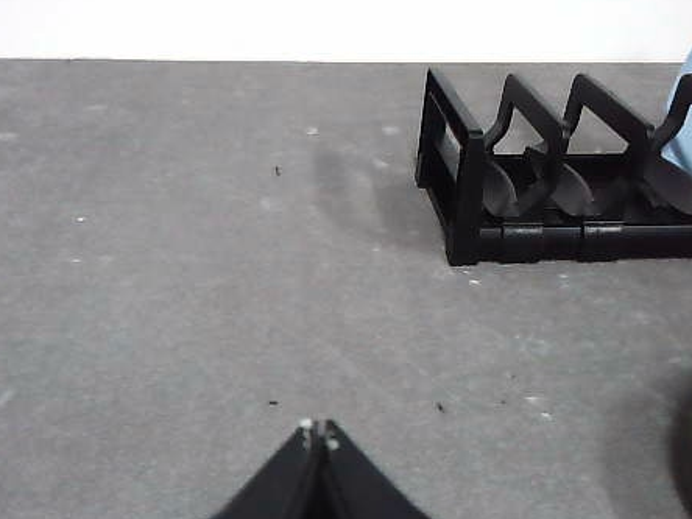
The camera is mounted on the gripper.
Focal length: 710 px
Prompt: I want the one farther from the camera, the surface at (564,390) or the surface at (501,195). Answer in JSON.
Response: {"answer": "surface at (501,195)"}

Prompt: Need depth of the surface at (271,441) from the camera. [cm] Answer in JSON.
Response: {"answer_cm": 27.8}

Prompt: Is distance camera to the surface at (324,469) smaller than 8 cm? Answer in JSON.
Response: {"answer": false}

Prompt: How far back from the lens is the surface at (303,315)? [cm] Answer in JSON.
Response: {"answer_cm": 35.5}

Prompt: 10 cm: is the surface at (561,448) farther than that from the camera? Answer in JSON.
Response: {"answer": true}

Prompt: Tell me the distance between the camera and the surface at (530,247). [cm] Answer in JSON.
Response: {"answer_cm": 40.7}

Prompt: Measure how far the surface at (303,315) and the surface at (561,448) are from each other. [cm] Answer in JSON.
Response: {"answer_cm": 13.7}

